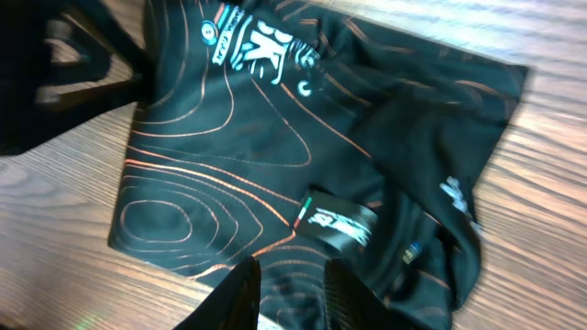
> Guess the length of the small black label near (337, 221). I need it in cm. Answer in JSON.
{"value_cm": 4.3}
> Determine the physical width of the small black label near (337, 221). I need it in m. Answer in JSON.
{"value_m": 0.029}
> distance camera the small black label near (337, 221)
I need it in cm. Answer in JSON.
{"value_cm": 17.8}
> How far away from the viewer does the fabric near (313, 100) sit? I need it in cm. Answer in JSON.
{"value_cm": 16.9}
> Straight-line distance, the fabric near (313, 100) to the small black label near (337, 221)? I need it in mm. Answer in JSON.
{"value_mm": 73}
